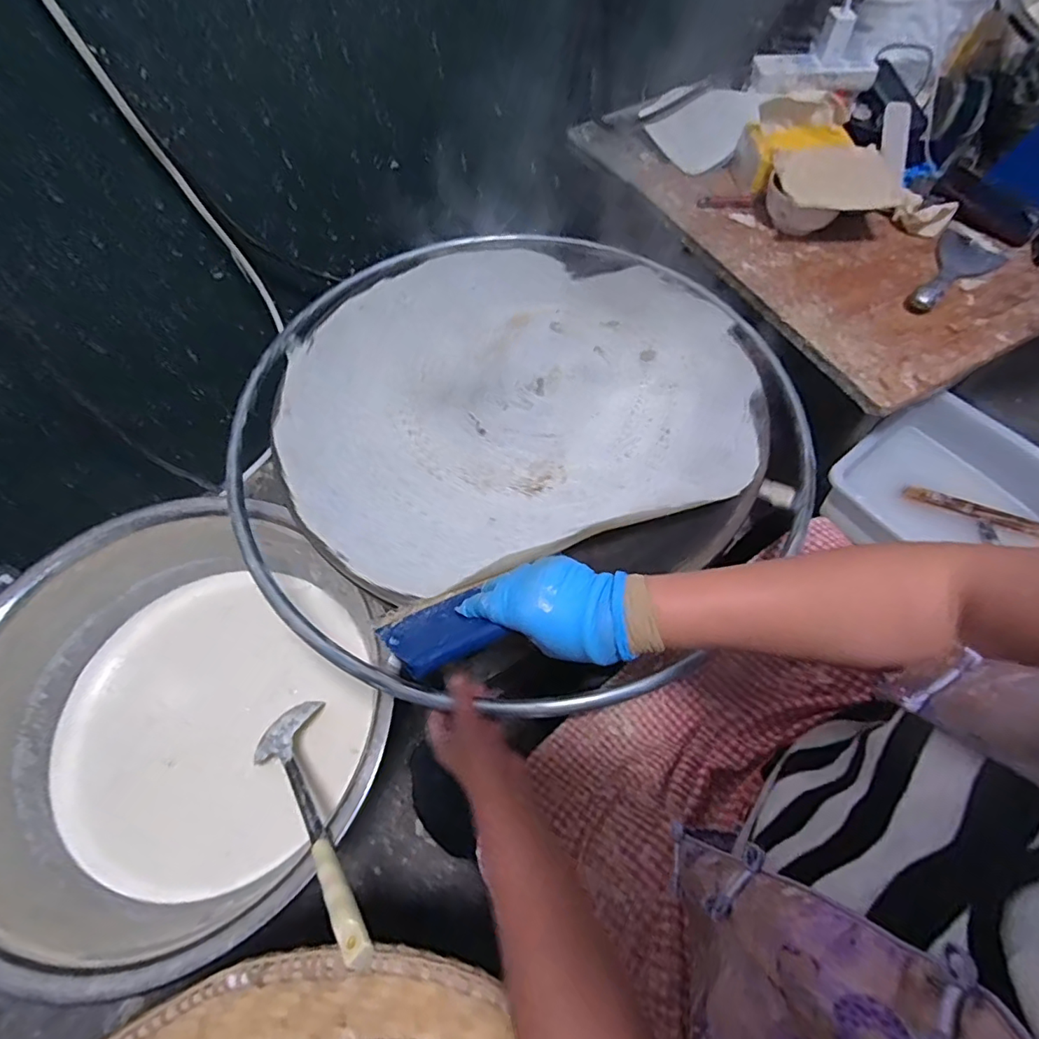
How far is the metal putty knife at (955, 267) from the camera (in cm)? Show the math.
Edges: (906, 309), (1001, 249)
Physical span parallel to the image plane: about 16.3 cm
Span in pixels = sqrt((1001 - 906)^2 + (309 - 249)^2) = 112 px
Focal length: about 540 px
Depth = focal length * physical span / span in pixels = 540 * 16.3 / 112 = 78.6 cm
